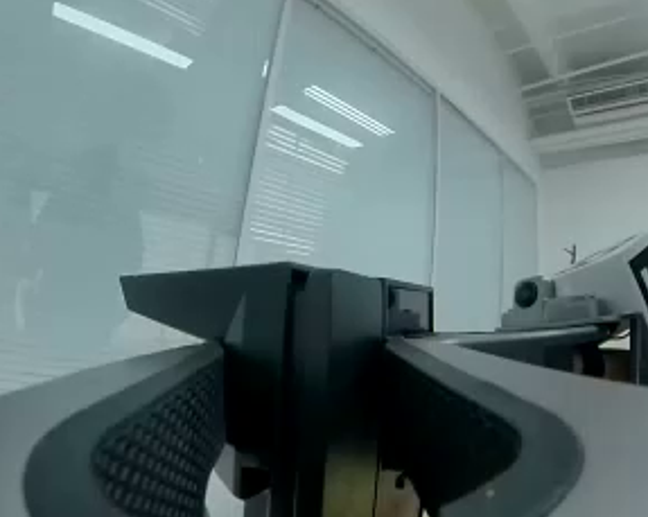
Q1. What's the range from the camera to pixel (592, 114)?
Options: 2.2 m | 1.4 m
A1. 2.2 m

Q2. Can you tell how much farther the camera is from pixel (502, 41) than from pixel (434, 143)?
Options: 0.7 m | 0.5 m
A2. 0.7 m

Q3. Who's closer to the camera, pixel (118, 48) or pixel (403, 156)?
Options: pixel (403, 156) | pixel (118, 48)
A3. pixel (118, 48)

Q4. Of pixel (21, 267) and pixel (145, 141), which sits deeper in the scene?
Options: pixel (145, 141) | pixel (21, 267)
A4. pixel (145, 141)

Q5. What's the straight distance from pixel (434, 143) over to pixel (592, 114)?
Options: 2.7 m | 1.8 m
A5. 1.8 m

